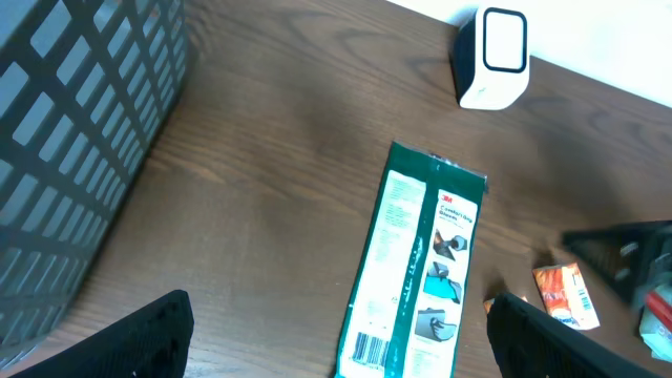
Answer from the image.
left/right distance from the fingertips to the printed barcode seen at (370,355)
That's 33 mm to the right.

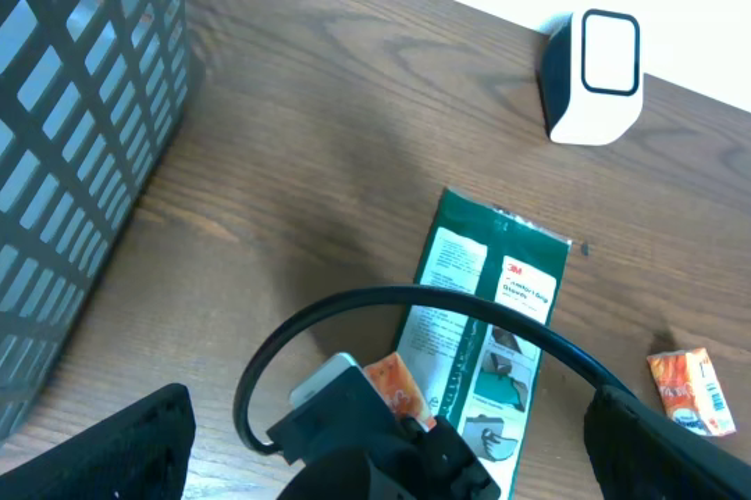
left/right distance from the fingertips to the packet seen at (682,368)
That's 270 mm to the right.

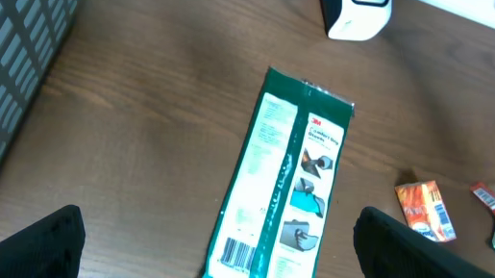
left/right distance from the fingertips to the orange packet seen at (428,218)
That's 273 mm to the right.

